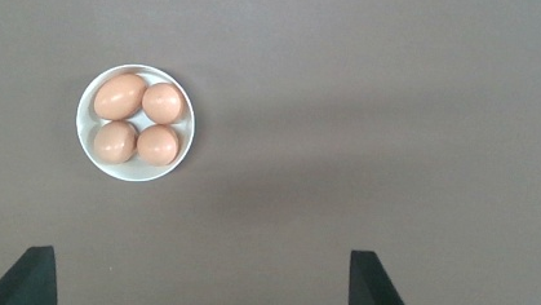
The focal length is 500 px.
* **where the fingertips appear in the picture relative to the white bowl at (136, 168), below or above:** below
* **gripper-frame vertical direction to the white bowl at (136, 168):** down
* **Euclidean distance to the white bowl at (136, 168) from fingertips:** 0.364 m
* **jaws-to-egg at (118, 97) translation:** 0.110 m to the left, 0.002 m up and 0.345 m forward
